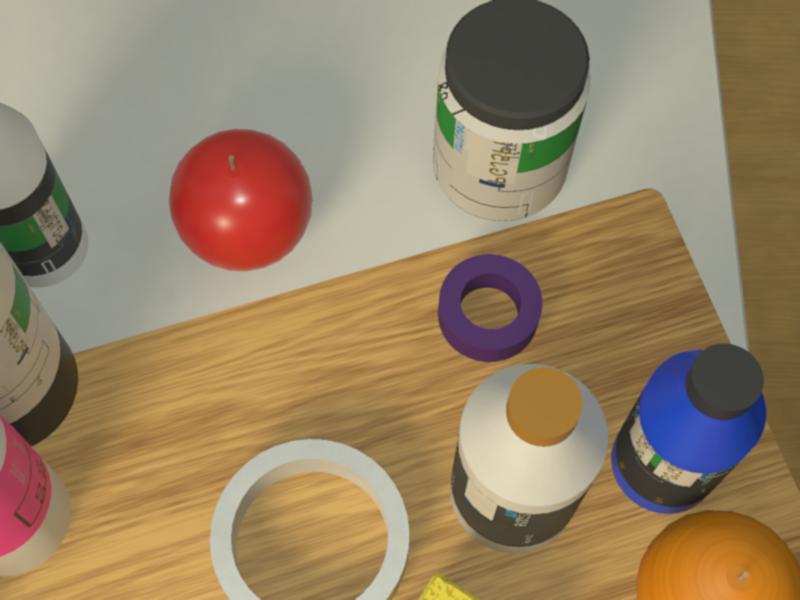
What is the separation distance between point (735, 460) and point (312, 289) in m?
0.246

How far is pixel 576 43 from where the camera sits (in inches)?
23.73

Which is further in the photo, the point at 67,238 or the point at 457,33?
the point at 67,238

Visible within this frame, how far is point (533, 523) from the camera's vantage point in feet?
1.816

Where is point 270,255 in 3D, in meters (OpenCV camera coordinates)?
(-0.067, -0.023, 0.637)

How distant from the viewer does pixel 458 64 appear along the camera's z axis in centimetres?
59.7

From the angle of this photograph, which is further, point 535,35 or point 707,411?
point 535,35

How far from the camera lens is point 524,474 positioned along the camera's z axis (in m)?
0.515

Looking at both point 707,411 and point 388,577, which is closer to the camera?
point 707,411

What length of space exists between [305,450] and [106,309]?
14.3 cm

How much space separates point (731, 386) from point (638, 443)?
72 mm

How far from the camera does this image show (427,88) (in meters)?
0.721

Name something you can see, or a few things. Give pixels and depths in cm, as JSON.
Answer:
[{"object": "bottle", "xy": [526, 456], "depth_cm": 51.0}, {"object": "jar", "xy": [509, 108], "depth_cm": 58.8}]

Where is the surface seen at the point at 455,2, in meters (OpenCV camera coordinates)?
(0.034, -0.181, 0.746)

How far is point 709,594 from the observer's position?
539 millimetres

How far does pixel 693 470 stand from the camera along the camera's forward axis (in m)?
0.548

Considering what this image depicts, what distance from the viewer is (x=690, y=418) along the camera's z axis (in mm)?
528
